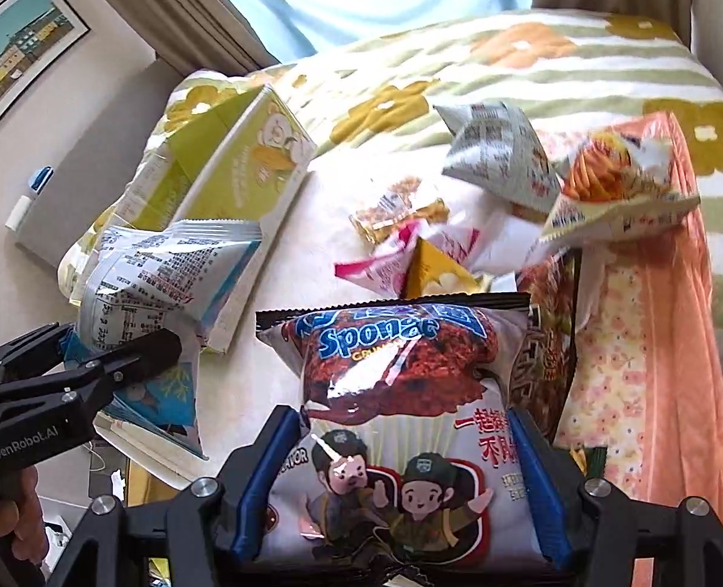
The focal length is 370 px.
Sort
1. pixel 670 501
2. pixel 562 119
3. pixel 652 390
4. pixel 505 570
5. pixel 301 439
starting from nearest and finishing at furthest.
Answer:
pixel 505 570 < pixel 301 439 < pixel 670 501 < pixel 652 390 < pixel 562 119

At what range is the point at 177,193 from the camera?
1.758 ft

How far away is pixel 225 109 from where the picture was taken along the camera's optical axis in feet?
1.479

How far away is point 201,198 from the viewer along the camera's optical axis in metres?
0.317

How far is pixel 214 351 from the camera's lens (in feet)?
1.158

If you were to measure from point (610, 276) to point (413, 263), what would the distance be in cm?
15.4

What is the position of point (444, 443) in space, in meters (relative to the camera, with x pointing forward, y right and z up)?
(0.086, 0.020, -0.038)

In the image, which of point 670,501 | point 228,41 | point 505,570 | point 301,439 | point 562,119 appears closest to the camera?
point 505,570

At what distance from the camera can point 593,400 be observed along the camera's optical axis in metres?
0.200

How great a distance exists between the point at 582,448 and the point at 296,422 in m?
0.189

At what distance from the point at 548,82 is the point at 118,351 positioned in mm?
868

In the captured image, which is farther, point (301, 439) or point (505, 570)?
point (301, 439)

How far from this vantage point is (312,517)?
73 millimetres

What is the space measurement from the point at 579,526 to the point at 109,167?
5.327ft

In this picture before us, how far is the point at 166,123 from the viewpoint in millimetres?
1190

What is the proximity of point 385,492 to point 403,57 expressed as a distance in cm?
115.3

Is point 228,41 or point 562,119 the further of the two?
point 228,41

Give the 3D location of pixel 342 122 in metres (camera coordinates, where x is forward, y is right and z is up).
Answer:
(0.875, -0.056, 0.438)

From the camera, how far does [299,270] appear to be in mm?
380

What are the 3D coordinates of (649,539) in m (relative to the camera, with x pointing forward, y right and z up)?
(0.049, 0.063, -0.054)

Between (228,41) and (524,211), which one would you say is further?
(228,41)

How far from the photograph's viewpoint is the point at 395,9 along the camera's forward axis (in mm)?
1187

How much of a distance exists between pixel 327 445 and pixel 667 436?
0.692 feet
